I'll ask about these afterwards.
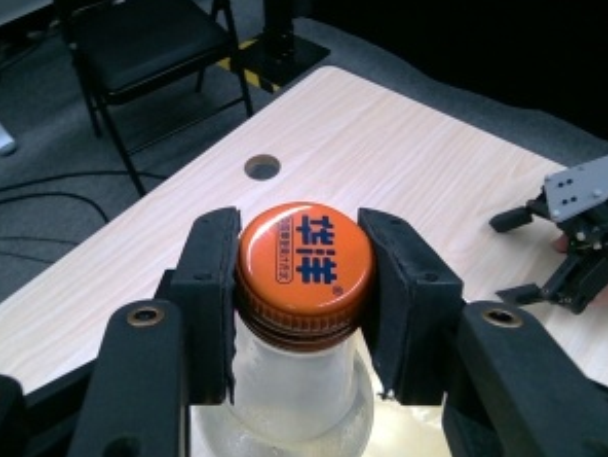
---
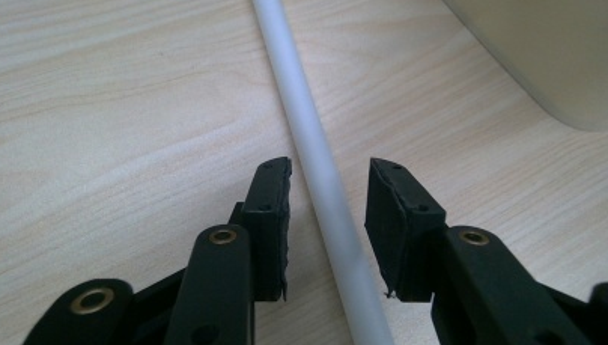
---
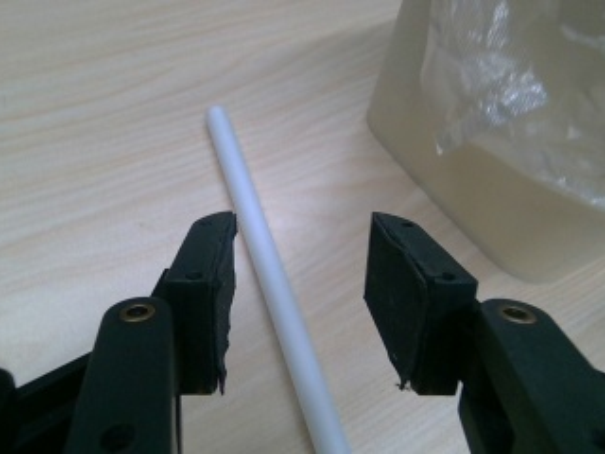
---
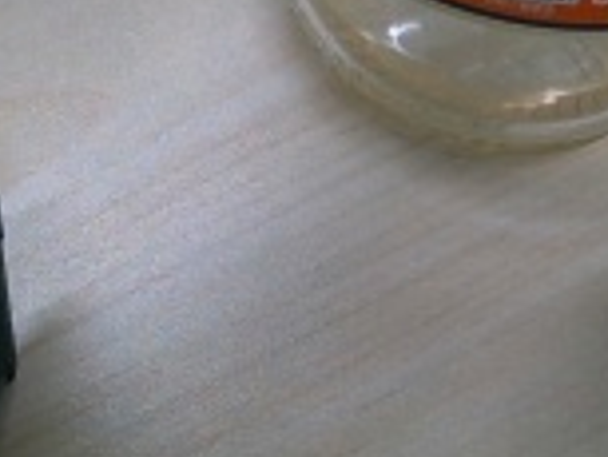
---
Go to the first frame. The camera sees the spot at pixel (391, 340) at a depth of 0.084 m.
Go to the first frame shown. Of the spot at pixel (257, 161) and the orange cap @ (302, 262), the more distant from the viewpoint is the spot at pixel (257, 161).
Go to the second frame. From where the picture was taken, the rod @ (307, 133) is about 0.126 m away.
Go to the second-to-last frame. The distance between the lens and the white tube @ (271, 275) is 0.181 m.
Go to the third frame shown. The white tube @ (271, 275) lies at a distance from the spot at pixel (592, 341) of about 0.150 m.
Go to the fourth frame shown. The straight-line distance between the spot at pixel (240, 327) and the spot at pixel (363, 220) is 0.021 m.
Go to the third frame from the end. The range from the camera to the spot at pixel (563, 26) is 0.123 m.
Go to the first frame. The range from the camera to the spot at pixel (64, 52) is 1.939 m.
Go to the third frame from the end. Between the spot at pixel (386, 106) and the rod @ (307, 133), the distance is 0.041 m.
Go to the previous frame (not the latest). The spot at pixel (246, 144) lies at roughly 0.228 m from the camera.
